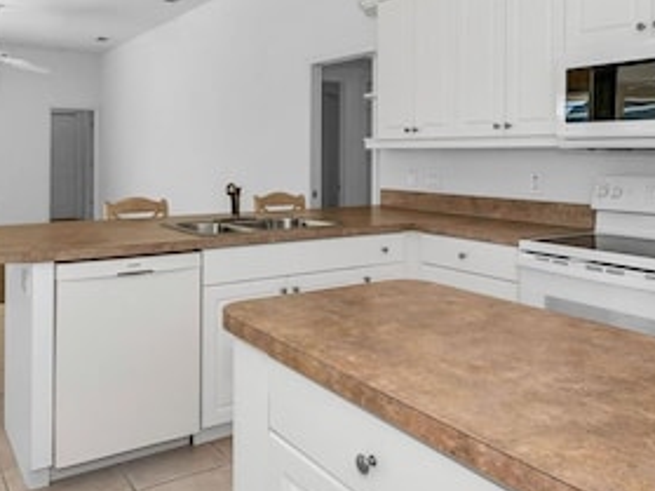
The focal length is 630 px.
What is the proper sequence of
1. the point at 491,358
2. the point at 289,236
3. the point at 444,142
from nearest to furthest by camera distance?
the point at 491,358
the point at 289,236
the point at 444,142

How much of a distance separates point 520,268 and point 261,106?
3.41m

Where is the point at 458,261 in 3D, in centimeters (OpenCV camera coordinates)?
(60, 6, 304)

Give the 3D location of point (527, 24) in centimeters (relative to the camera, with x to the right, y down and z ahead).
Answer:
(90, -103, 291)

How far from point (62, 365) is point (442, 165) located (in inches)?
98.2

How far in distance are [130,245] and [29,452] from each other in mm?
837

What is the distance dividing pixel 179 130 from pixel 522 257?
5.22m

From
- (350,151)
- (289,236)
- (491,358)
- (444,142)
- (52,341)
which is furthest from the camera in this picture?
(350,151)

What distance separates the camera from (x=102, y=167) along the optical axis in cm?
958

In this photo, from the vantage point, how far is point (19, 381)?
7.94 feet

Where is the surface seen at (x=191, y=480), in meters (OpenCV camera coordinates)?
(-0.54, 0.89, 2.50)

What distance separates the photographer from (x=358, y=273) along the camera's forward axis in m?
3.03

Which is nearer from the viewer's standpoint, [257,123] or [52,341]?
[52,341]

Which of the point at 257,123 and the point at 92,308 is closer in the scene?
the point at 92,308

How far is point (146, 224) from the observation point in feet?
9.61

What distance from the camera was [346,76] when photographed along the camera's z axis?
621 centimetres

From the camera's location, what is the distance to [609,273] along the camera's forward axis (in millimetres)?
2404

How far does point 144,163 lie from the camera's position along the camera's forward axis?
8045mm

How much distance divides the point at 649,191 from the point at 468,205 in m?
1.10

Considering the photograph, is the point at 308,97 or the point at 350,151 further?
the point at 350,151

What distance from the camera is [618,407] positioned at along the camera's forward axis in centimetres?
94

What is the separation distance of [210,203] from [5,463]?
420 cm

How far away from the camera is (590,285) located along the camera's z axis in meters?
2.48
